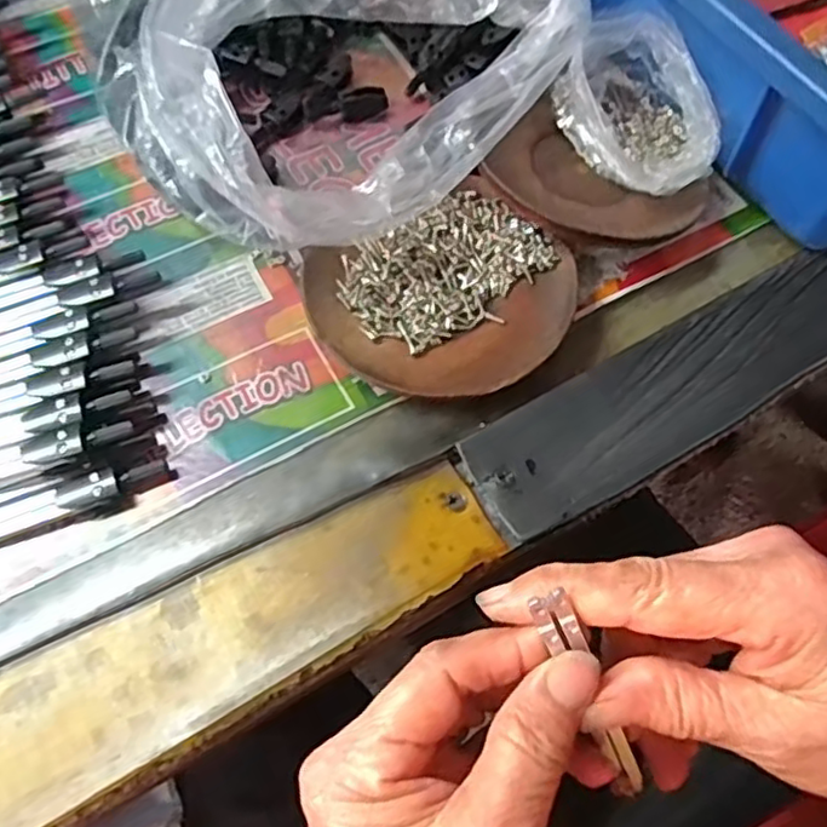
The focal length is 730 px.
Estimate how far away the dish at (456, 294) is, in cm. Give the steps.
Edges: (331, 353), (569, 248)
Actual size: about 11.1 cm
Apparent size = sqrt((569 - 331)^2 + (353 - 248)^2) = 260 px
Distance = focal length * actual size / apparent size = 730 * 11.1 / 260 = 31.2 cm
